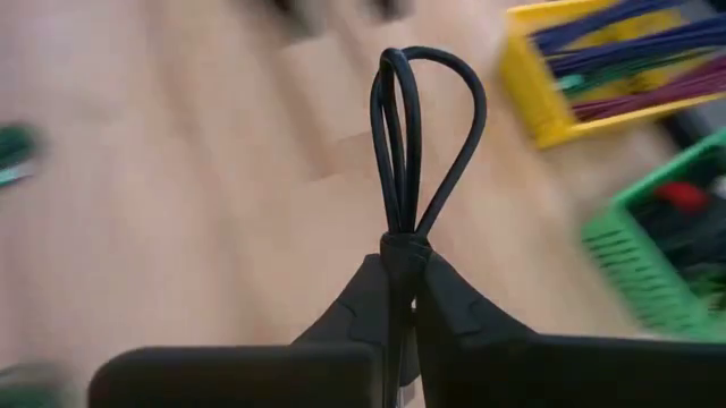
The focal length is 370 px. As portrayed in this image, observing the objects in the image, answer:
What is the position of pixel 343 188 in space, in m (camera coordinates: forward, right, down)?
(0.278, -0.013, -0.013)

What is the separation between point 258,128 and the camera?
28.6 cm

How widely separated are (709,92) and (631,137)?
6.0cm

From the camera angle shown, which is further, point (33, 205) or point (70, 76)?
point (70, 76)

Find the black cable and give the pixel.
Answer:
(411,136)

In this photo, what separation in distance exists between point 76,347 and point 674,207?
41.5 centimetres

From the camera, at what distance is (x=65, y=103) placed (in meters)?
0.271

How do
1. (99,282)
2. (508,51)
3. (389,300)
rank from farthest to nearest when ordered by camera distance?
1. (508,51)
2. (99,282)
3. (389,300)

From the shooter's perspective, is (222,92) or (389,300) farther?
(222,92)

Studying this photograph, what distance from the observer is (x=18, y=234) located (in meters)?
0.237

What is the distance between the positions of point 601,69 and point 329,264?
0.273m

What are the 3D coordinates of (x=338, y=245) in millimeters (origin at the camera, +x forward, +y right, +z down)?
(264, -15, 28)

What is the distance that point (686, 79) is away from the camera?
0.937ft

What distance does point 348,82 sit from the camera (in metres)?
0.311

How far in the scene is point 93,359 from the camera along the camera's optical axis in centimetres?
22.0

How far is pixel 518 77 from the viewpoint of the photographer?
303 millimetres

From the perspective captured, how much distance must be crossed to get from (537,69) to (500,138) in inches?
2.39

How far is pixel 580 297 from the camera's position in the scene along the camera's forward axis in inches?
10.86
